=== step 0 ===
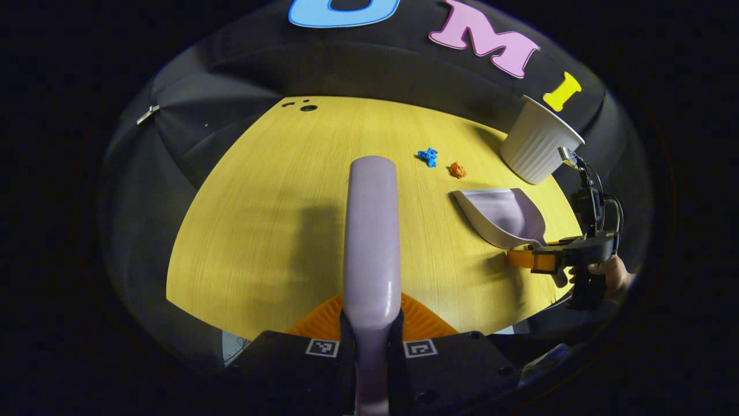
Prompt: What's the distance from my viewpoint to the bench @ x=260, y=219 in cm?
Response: 24.2

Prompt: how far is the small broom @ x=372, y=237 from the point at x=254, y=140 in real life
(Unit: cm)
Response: 41.9

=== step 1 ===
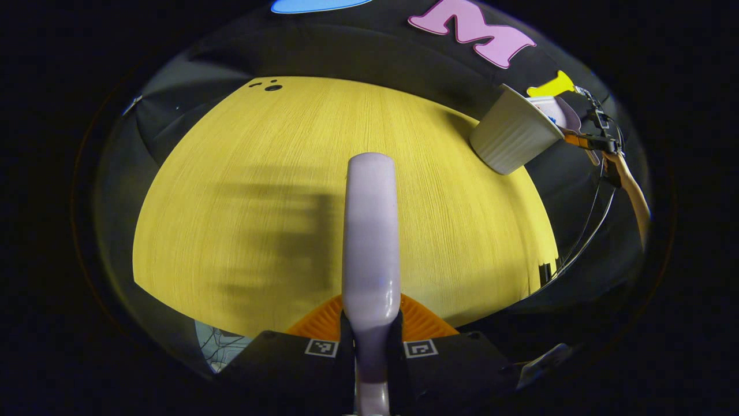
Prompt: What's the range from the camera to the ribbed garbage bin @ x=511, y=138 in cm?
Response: 29.4

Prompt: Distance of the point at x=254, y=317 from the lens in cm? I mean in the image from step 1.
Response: 16.3

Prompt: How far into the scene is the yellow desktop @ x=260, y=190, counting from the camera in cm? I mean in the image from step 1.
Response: 23.9

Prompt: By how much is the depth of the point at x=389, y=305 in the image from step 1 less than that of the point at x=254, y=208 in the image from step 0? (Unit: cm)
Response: 15.4

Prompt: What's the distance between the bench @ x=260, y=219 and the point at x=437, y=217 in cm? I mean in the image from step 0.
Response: 27.6

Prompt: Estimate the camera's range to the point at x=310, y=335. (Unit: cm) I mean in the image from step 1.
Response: 7.5

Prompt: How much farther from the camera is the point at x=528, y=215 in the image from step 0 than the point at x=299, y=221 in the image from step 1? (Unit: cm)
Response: 5.8

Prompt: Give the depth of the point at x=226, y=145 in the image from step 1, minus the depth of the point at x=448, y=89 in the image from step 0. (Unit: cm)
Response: -16.9

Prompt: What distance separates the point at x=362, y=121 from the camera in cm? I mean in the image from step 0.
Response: 42.7

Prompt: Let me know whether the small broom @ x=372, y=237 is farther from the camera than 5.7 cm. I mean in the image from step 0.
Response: Yes.

